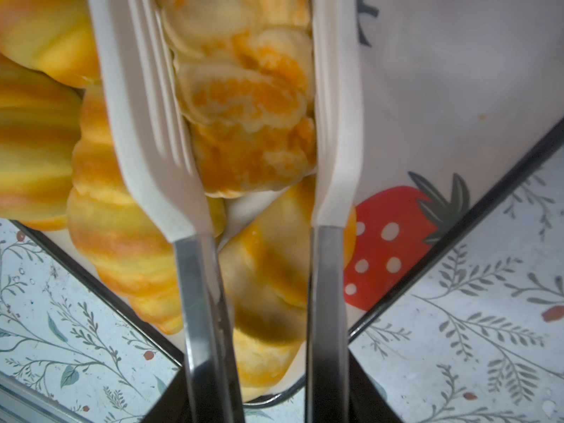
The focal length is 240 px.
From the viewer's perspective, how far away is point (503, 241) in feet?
0.388

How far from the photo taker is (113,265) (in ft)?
0.321

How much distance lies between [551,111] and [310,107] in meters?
0.097

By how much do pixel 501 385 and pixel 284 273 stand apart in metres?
0.138

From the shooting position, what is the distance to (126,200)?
92 millimetres

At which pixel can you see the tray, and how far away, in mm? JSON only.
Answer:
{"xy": [478, 208], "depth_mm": 102}

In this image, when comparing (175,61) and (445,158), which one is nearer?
(175,61)

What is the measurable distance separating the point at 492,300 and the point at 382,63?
0.123 m

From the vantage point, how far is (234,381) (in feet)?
0.205

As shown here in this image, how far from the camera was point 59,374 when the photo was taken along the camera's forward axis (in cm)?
20.7

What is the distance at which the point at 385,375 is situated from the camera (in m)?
0.147

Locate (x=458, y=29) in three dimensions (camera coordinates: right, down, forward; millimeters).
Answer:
(72, -70, 99)

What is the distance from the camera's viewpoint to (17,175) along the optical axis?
0.109 m

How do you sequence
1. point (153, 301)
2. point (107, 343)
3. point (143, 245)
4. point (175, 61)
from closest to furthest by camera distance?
point (175, 61) < point (143, 245) < point (153, 301) < point (107, 343)

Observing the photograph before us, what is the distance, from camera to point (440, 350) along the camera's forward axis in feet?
0.450

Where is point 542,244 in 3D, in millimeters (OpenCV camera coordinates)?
(121, 14, 116)

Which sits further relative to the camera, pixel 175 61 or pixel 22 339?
pixel 22 339
